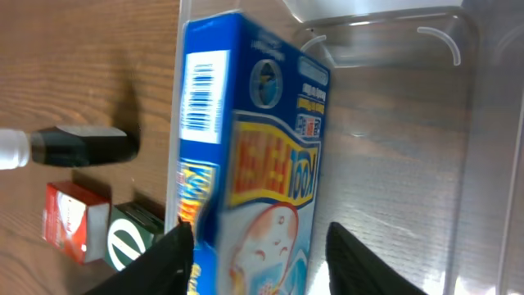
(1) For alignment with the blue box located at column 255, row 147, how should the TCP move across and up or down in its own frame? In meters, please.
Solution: The gripper should go 0.002 m to the left and 0.022 m up.
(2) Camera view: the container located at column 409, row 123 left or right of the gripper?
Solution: My answer: right.
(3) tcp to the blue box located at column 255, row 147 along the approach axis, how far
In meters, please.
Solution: About 0.034 m along the axis.
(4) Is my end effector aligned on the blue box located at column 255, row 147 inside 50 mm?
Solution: Yep.
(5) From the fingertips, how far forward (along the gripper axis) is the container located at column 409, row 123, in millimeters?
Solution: I'd say 81 mm.
